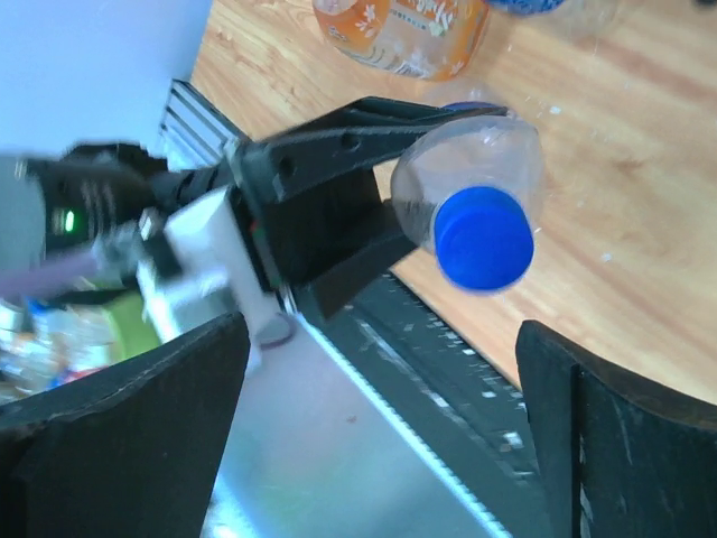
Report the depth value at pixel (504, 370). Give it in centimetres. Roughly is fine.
43 centimetres
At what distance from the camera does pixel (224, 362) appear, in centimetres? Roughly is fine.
13 centimetres
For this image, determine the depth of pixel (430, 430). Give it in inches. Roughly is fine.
19 inches
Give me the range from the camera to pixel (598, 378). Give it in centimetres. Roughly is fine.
9 centimetres
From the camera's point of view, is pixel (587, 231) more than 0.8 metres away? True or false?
false
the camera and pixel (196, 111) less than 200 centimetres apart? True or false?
true
